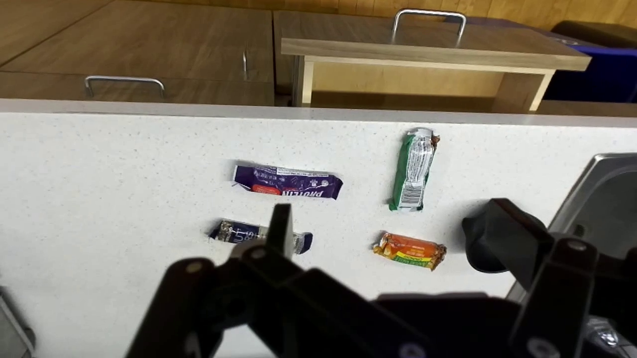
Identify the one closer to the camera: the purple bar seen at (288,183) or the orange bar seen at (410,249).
purple bar
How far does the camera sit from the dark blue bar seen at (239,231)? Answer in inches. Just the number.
21
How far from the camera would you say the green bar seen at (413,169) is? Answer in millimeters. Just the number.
494
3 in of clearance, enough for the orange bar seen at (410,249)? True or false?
True
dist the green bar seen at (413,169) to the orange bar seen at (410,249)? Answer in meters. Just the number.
0.17
